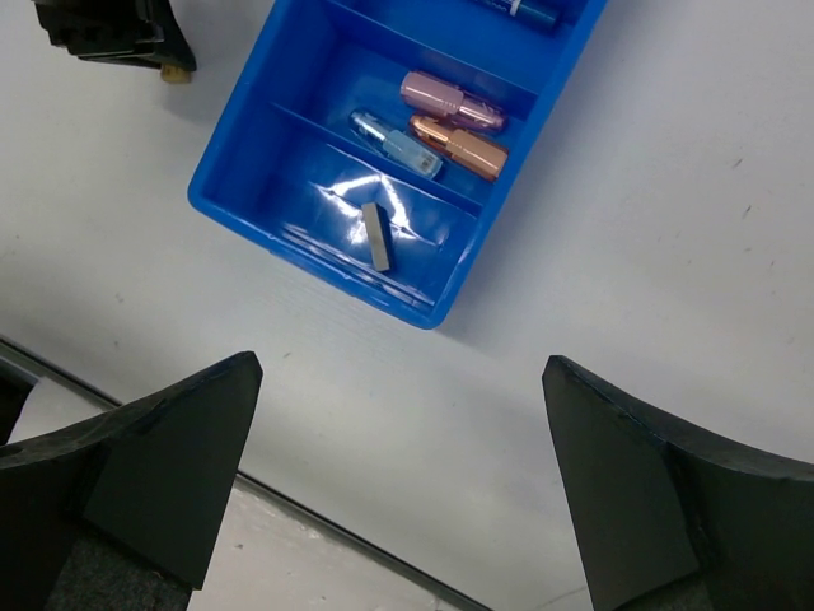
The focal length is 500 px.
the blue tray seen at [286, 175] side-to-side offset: Left: 10.5 centimeters
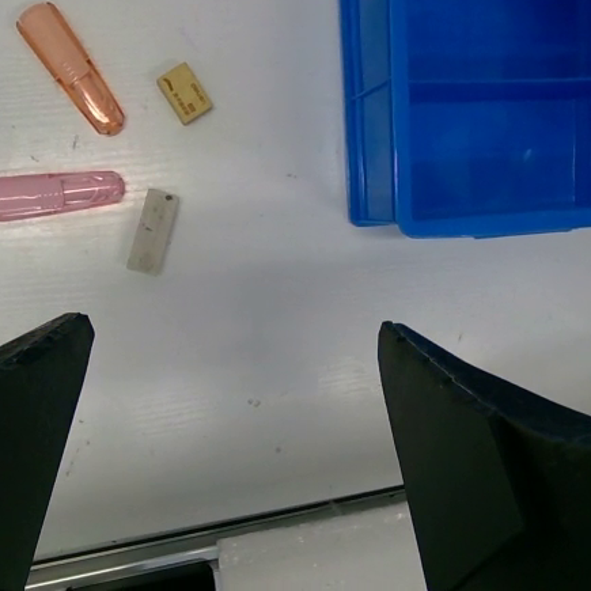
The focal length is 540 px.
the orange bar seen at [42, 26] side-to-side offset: Left: 12.1 centimeters
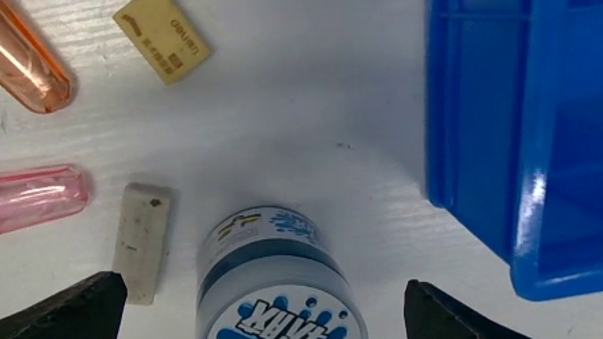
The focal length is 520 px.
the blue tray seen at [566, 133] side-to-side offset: Right: 14.0 centimeters
